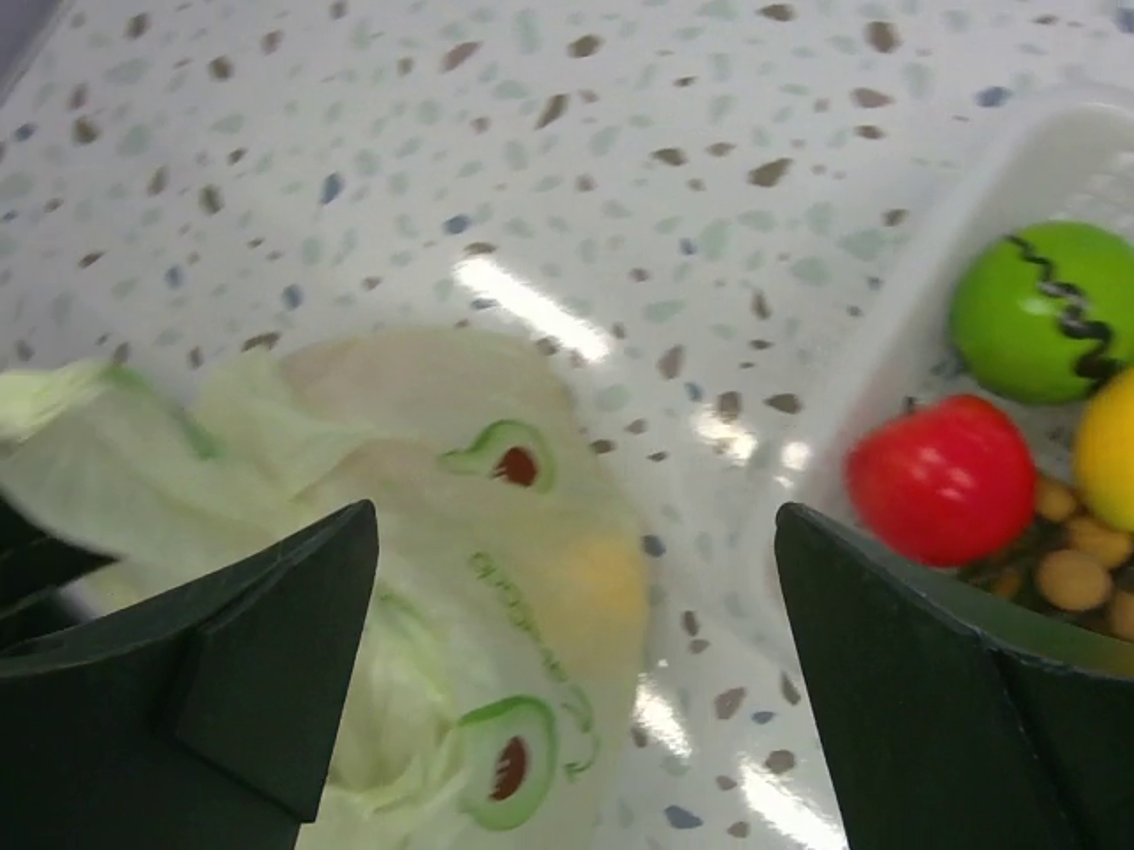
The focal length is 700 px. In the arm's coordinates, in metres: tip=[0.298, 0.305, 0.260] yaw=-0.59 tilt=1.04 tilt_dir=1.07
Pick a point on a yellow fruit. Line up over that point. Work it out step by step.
Yellow fruit: pixel (1104, 459)
Spot straight below the gripper: (646, 537)
Error right in the image ≈ 0.190 m
Error up in the image ≈ 0.030 m
Image right, in the arm's axes = (cos(yaw), sin(yaw)) = (cos(-0.59), sin(-0.59)) = (0.831, -0.556)
Image up, in the arm's axes = (-sin(yaw), cos(yaw)) = (0.556, 0.831)
Move = error right × image right + error up × image up = 0.190 × (0.831, -0.556) + 0.030 × (0.556, 0.831) = (0.175, -0.081) m
Goal = tip + move = (0.298, 0.305) + (0.175, -0.081) = (0.473, 0.224) m
Distance to move = √(0.175² + (-0.081)²) = 0.193 m
Lined up already (within 0.02 m)? 0.193 ≥ 0.02, so no
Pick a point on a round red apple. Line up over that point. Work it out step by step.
Round red apple: pixel (943, 479)
Spot straight below the gripper: (646, 537)
Error right in the image ≈ 0.130 m
Error up in the image ≈ 0.023 m
Image right, in the arm's axes = (cos(yaw), sin(yaw)) = (cos(-0.59), sin(-0.59)) = (0.831, -0.556)
Image up, in the arm's axes = (-sin(yaw), cos(yaw)) = (0.556, 0.831)
Move = error right × image right + error up × image up = 0.130 × (0.831, -0.556) + 0.023 × (0.556, 0.831) = (0.121, -0.053) m
Goal = tip + move = (0.298, 0.305) + (0.121, -0.053) = (0.419, 0.252) m
Distance to move = √(0.121² + (-0.053)²) = 0.132 m
Lined up already (within 0.02 m)? 0.132 ≥ 0.02, so no
